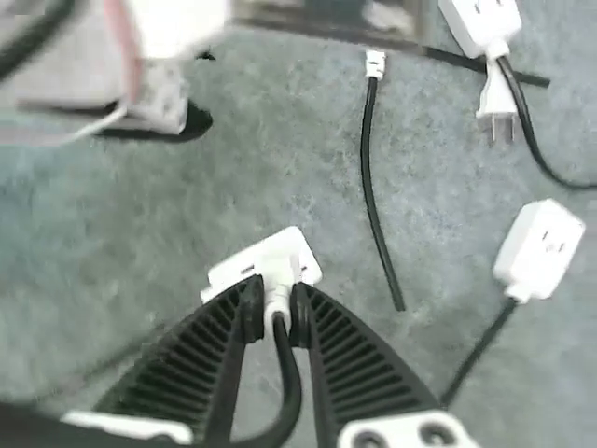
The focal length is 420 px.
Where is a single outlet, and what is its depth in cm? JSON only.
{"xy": [539, 245], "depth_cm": 23.0}
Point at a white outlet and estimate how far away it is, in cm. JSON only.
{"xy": [478, 21], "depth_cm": 22.8}
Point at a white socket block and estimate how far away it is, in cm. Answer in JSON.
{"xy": [273, 245], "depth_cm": 20.2}
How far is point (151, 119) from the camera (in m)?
0.12
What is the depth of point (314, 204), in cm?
22.6
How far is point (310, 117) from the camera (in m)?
0.23
